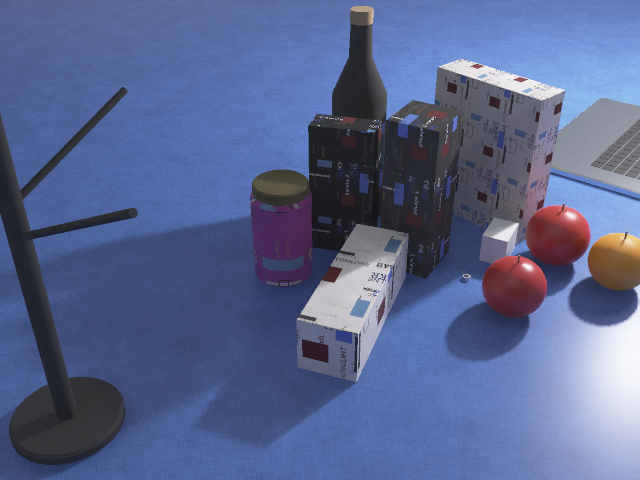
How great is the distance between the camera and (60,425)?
727 mm

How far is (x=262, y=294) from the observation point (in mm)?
931

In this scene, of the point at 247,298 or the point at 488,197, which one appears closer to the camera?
the point at 247,298

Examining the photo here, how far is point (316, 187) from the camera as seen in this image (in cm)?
96.8

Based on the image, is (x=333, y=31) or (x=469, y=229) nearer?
(x=469, y=229)

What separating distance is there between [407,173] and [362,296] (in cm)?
17.6

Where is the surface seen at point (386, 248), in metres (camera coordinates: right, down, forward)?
(0.081, 0.010, 0.894)

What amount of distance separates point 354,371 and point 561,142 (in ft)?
2.285

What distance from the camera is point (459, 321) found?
88.3 centimetres

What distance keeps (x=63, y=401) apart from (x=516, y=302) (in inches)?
19.90

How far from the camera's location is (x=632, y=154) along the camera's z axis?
48.60 inches

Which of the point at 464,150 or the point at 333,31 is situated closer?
the point at 464,150

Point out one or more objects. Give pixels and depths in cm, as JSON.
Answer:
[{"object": "box", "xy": [421, 180], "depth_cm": 88.8}, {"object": "block", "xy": [498, 240], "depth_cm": 96.4}]

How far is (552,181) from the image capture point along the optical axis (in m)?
1.182

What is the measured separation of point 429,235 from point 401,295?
3.30 inches

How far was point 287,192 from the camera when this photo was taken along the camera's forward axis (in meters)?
0.874

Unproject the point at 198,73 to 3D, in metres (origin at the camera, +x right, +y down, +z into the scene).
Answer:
(-0.268, -0.367, 1.612)

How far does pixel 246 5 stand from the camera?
2077 millimetres
